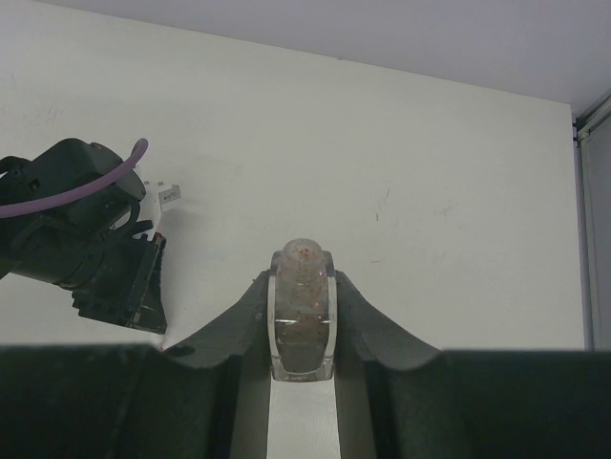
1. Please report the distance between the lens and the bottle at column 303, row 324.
109 mm.
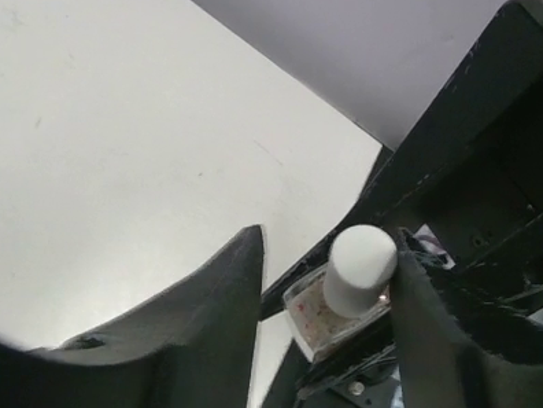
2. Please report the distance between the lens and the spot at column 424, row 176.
158 mm.
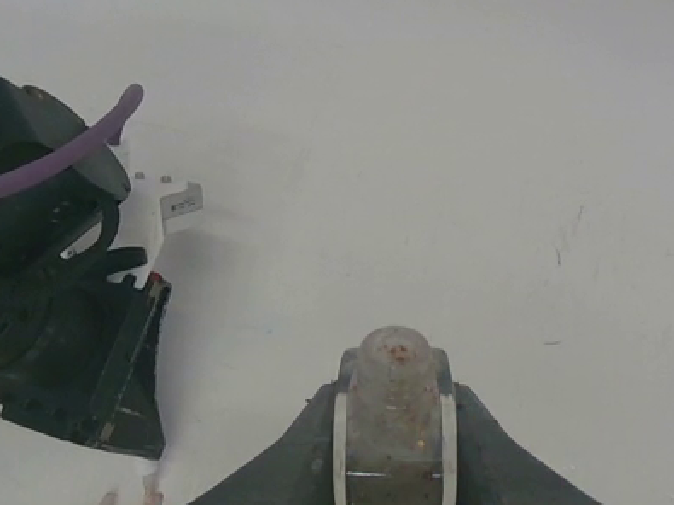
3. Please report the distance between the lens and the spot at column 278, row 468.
94 mm.
